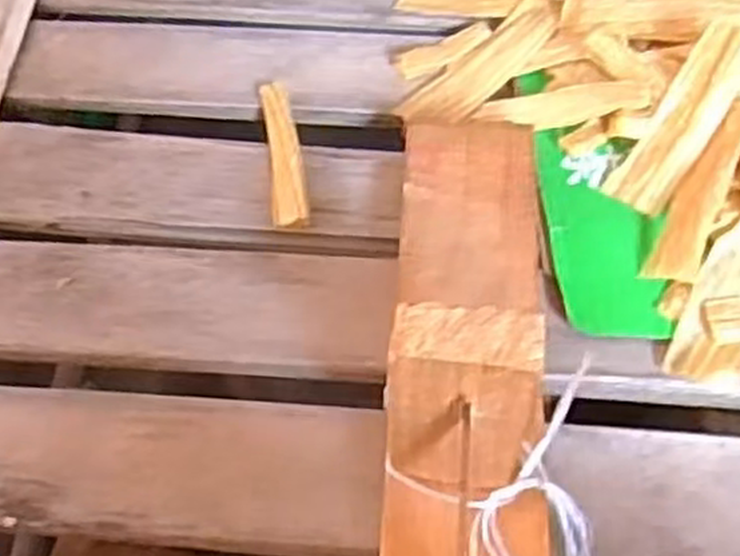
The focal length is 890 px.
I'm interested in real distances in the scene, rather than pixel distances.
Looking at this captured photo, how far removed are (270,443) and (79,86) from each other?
22.6 centimetres

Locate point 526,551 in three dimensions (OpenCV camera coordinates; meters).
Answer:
(0.055, 0.096, 0.326)

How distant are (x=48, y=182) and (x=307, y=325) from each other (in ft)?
0.50

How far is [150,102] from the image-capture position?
45.7 centimetres

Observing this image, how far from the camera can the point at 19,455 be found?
0.36 meters

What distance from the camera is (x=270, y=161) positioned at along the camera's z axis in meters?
0.43

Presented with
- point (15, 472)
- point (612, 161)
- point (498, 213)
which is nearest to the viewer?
point (15, 472)

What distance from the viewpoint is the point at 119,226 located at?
1.362 feet

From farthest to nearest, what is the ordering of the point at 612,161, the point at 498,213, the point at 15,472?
the point at 612,161 > the point at 498,213 > the point at 15,472

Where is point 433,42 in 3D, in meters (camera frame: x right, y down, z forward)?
(0.034, -0.128, 0.480)

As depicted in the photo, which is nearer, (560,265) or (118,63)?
(560,265)

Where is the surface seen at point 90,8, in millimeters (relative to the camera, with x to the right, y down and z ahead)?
(-161, -155, 489)

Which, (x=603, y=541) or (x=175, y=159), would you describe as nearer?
(x=603, y=541)

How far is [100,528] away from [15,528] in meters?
0.03

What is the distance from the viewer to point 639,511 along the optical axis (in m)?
0.36

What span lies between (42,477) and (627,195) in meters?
0.28

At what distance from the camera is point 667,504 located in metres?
0.36

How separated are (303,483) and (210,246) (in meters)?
0.12

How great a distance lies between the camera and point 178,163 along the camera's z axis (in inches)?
17.18

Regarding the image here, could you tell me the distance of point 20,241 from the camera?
0.41 m

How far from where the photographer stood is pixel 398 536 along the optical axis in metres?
0.33

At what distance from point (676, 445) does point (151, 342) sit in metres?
0.22

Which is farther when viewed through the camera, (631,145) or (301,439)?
(631,145)
